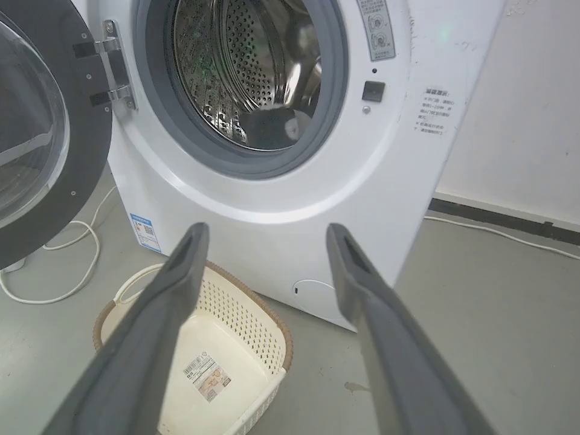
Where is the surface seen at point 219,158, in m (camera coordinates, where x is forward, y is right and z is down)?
(0.509, -0.125, -0.104)

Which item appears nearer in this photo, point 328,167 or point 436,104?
point 436,104

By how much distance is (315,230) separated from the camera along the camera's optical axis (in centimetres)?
48.9

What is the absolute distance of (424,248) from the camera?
86.2 cm

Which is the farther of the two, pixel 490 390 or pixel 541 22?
pixel 541 22

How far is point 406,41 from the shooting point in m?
0.310

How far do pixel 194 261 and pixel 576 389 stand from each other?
0.817 metres

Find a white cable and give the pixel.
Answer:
(98, 250)

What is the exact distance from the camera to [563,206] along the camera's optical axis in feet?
2.754

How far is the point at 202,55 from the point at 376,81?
38.5 centimetres

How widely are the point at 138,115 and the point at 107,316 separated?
1.191ft

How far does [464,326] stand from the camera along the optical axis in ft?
2.216

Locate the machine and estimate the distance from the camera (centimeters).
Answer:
(266, 199), 51.3 centimeters

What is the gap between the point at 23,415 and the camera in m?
0.459

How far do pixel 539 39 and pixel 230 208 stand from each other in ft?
2.530

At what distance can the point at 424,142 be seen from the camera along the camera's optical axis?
0.348m

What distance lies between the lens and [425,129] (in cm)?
34.0

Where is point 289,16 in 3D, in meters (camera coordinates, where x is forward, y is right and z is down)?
(0.679, -0.001, -0.469)

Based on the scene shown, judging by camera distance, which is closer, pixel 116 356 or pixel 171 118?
pixel 116 356
